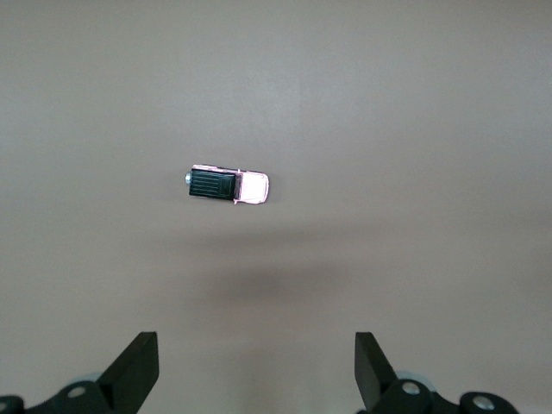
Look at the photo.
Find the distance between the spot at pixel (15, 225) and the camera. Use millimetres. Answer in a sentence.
I'd estimate 571 mm.
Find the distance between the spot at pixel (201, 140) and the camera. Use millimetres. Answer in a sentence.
That's 552 mm.
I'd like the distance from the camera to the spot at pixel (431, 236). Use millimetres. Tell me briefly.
Roughly 585 mm from the viewpoint.
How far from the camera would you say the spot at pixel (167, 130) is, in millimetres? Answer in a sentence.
It's roughly 549 mm from the lens.
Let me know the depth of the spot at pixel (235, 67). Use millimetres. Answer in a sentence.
The camera is 533 mm from the spot at pixel (235, 67).
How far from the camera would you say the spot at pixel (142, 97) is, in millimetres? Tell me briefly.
Close to 539 mm.
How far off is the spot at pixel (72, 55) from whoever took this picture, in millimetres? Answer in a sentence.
That's 526 mm.
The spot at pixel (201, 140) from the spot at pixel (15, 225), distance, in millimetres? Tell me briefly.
Roughly 355 mm in a straight line.
